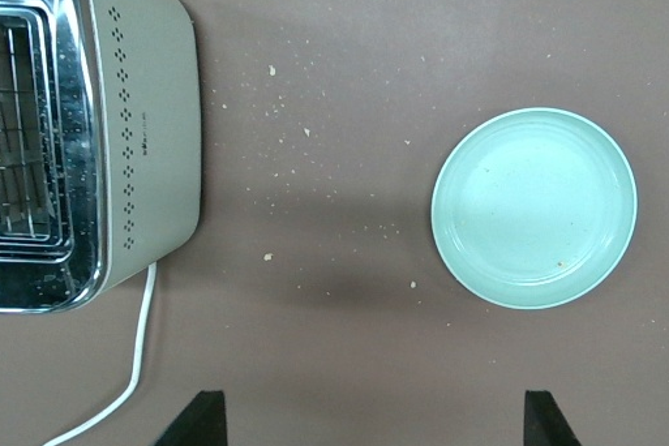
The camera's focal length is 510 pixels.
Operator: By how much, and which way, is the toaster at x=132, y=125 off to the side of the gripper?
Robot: Left: 185mm.
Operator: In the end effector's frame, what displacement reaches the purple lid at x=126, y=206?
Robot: I can't spot any purple lid.
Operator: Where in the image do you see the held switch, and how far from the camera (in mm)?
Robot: I can't find the held switch in this picture.
